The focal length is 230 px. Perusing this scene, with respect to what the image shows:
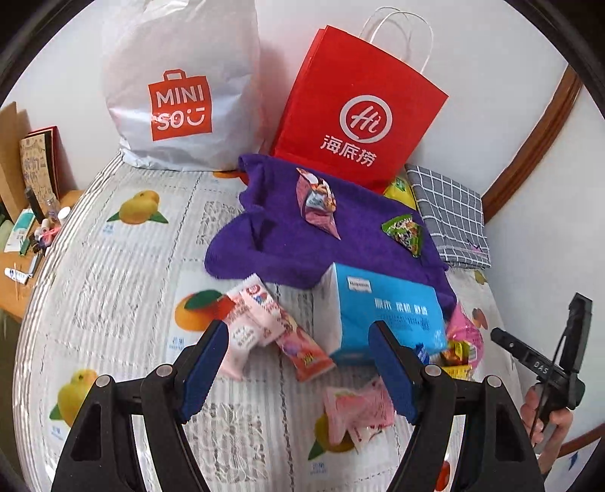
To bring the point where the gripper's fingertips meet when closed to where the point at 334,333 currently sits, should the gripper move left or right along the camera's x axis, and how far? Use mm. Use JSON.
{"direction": "right", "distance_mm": 32}

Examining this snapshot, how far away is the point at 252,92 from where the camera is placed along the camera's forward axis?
24.3 cm

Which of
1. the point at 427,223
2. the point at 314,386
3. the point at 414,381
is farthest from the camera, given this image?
the point at 427,223

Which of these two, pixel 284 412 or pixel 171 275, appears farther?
pixel 171 275

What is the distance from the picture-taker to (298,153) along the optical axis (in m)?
0.35

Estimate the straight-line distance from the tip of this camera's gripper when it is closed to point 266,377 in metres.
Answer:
0.10

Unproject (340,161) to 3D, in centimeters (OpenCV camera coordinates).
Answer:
(7.1, -17.1, 36.2)

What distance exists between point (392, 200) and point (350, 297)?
0.950 feet

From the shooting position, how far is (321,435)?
172 mm

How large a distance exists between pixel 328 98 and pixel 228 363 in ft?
1.14

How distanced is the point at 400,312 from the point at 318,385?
109 mm

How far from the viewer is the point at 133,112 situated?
0.21 meters

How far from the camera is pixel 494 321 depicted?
0.39 meters

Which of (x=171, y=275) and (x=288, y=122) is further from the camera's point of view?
(x=288, y=122)

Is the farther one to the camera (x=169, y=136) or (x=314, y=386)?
(x=169, y=136)

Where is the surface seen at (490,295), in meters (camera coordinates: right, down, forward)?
(0.501, 0.083, 0.449)

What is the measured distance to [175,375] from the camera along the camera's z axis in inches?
2.62

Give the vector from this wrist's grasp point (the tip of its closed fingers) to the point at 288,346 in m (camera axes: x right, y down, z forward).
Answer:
(-0.009, 0.039, 0.067)

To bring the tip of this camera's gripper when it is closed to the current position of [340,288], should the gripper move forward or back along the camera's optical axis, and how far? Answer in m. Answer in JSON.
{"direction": "forward", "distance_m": 0.080}

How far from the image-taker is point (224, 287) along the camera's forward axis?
0.23m

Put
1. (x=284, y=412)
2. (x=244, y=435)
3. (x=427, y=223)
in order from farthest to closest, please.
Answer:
1. (x=427, y=223)
2. (x=284, y=412)
3. (x=244, y=435)

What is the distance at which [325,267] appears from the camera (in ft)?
0.81

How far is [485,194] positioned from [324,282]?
722 millimetres

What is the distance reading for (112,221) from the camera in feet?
0.72

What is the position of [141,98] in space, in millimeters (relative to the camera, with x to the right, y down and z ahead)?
(-210, -220, 198)

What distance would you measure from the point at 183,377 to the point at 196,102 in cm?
30.5

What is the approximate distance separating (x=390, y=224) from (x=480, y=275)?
355 mm
